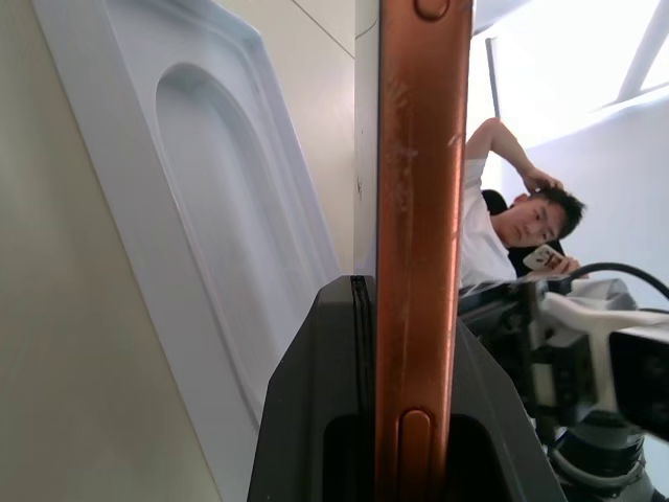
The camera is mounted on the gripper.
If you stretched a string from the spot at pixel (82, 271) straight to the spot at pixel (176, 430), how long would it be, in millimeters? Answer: 59 millimeters.
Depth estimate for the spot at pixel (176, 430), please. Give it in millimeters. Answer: 133 millimeters.
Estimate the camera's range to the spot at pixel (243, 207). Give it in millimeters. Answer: 199 millimeters.
